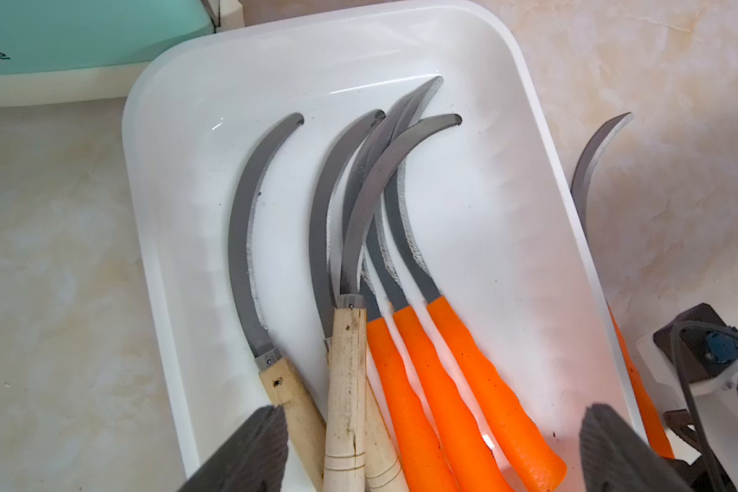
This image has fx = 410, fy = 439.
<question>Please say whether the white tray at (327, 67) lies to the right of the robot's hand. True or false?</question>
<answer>false</answer>
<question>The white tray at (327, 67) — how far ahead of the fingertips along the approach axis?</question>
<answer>Approx. 24.0 cm.</answer>
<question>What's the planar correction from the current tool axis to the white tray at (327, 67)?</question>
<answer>Left: 7.2 cm and up: 3.1 cm.</answer>
